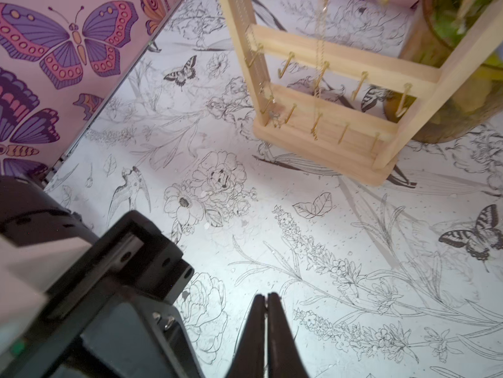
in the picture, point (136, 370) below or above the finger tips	Below.
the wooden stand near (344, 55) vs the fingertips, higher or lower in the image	Higher.
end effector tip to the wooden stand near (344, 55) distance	0.217 m.
